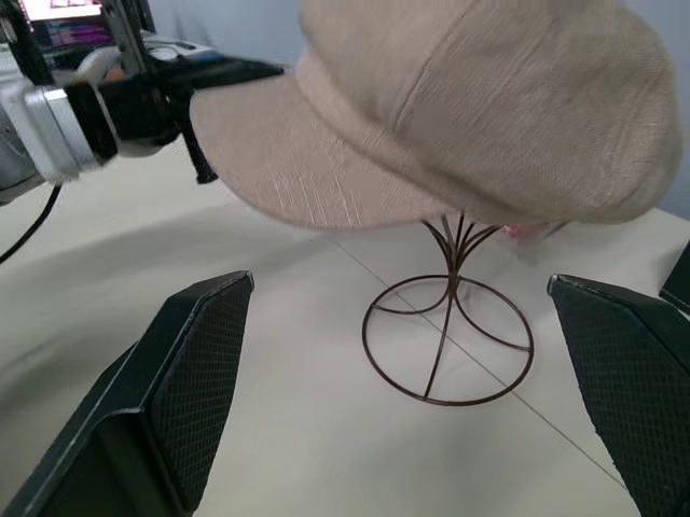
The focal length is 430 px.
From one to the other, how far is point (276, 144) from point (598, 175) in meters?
0.138

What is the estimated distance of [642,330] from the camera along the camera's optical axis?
6.9 centimetres

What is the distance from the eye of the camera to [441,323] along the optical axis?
396 mm

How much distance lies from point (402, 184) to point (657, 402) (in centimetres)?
13.6

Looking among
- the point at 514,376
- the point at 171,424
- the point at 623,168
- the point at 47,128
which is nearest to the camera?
the point at 171,424

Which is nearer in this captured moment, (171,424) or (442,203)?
(171,424)

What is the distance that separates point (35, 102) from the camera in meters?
0.246

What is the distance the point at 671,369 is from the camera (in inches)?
2.54

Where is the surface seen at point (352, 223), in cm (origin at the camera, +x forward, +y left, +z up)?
(18.4, -0.5, 1.5)

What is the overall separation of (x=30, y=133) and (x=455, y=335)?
350 mm

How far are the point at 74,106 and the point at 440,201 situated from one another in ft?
0.744

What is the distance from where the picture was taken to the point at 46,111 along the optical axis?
9.85 inches

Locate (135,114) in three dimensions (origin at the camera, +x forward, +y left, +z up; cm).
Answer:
(27.1, 13.1, 9.2)

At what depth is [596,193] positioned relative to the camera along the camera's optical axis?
156mm

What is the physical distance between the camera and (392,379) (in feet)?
1.151

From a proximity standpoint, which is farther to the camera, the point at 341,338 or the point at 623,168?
the point at 341,338

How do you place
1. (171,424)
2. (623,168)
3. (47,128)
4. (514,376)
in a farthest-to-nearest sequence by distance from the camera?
1. (514,376)
2. (47,128)
3. (623,168)
4. (171,424)

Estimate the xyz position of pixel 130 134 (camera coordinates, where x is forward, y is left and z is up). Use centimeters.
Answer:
(27.5, 13.6, 8.1)

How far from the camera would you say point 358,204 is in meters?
0.187

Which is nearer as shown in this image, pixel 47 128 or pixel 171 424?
pixel 171 424

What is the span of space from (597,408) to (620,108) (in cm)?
12.1

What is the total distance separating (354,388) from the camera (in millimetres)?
345

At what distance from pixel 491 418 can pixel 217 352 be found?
295 millimetres
